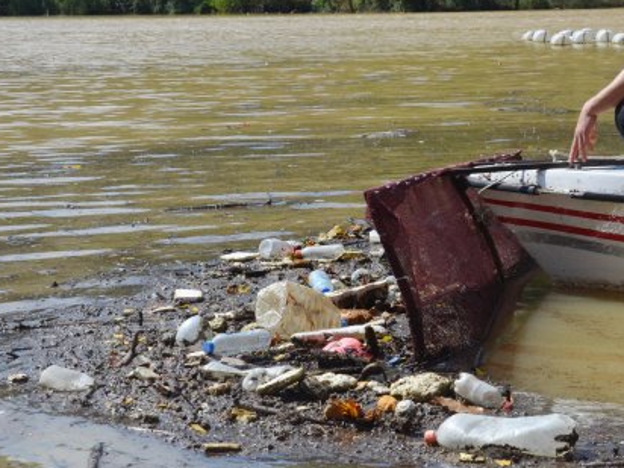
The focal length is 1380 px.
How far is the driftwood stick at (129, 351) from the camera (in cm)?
599.6
